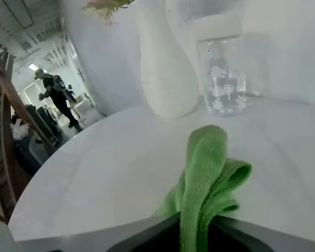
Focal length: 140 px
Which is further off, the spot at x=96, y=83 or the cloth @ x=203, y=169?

Probably the spot at x=96, y=83.

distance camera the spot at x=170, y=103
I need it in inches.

Its depth is about 9.5 inches.

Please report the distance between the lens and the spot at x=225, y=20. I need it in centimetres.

Maybe 13.9 centimetres.

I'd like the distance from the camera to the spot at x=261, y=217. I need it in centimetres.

Looks like 7.4 centimetres.

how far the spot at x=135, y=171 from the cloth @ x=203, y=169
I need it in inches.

Roughly 4.5 inches.

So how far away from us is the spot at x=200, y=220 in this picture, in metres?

0.079 metres or so.

